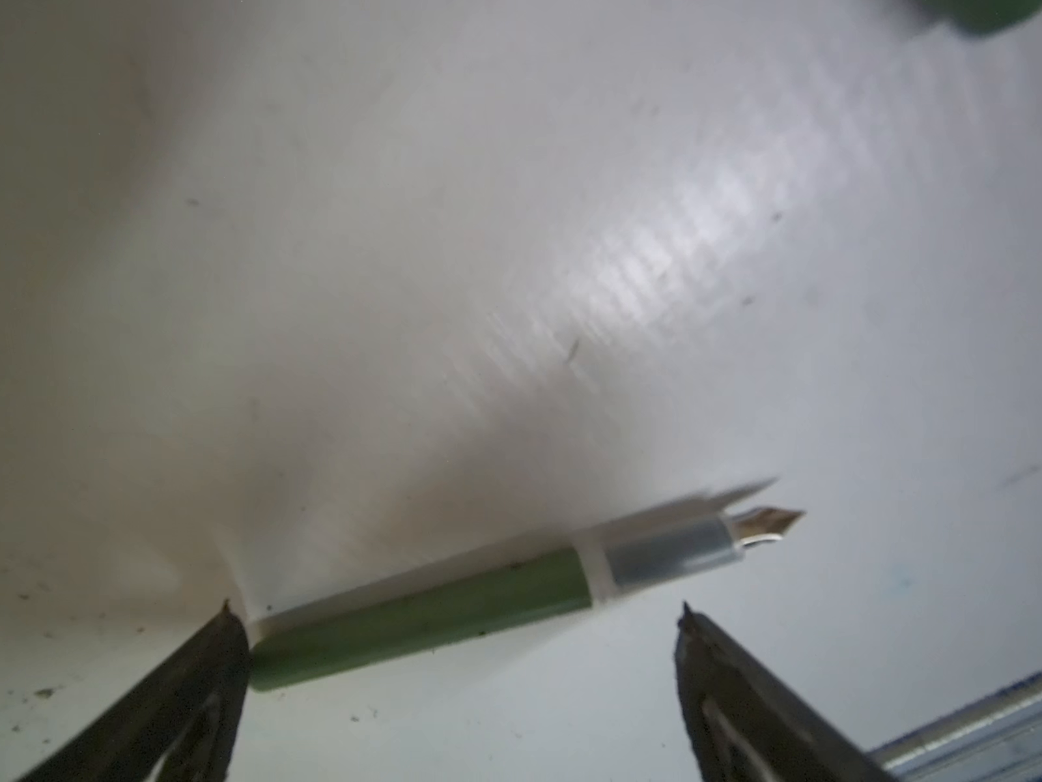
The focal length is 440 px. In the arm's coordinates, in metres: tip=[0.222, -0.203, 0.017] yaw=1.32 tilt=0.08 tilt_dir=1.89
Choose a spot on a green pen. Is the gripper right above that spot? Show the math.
Green pen: at (514, 590)
Spot straight below the gripper: (457, 624)
Offset right in the picture: about 0.013 m
Offset up in the picture: about 0.007 m
Picture right, in the arm's axes = (cos(yaw), sin(yaw)) = (cos(1.32), sin(1.32)) = (0.248, 0.969)
Picture up, in the arm's axes = (-sin(yaw), cos(yaw)) = (-0.969, 0.248)
Move = offset right * picture right + offset up * picture up = 0.013 * (0.248, 0.969) + 0.007 * (-0.969, 0.248) = (-0.004, 0.014) m
Target = tip + move = (0.222, -0.203) + (-0.004, 0.014) = (0.218, -0.189) m
Distance to move = sqrt((-0.004)^2 + 0.014^2) = 0.015 m
Lined up (within 0.02 m)? 0.015 < 0.02, so yes
